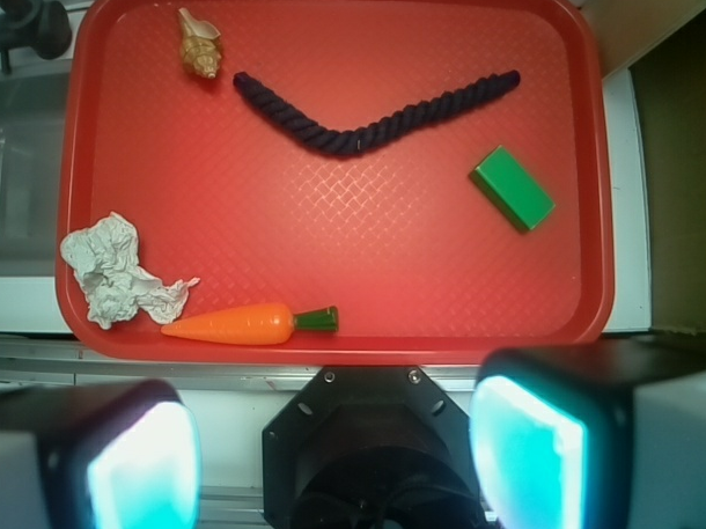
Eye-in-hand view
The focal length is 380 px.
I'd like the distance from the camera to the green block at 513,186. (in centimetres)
The depth is 27.8 centimetres.

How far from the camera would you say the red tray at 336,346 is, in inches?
10.6 inches or so.

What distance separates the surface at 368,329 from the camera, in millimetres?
Somewhere near 280 millimetres.

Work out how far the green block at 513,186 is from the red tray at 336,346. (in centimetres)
17.2 centimetres

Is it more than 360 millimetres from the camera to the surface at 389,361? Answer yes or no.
no

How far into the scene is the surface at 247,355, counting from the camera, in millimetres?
Close to 265 millimetres.

